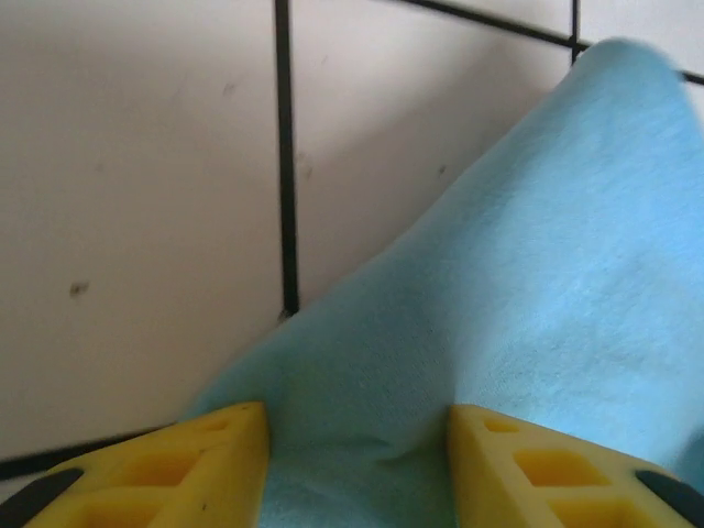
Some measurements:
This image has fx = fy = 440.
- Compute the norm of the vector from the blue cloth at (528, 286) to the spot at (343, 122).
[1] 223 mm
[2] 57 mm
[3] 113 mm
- [2]
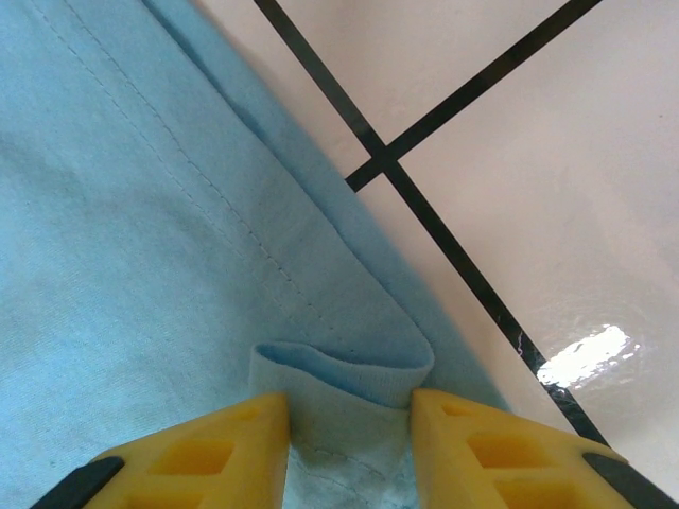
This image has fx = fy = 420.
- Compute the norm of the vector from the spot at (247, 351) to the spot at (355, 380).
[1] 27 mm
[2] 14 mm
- [1]
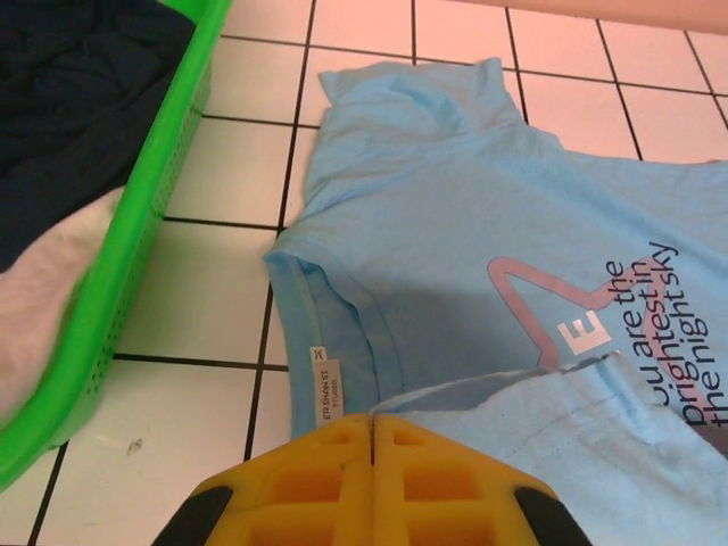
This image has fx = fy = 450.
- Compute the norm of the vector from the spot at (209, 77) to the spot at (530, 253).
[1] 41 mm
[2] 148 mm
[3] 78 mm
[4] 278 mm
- [4]
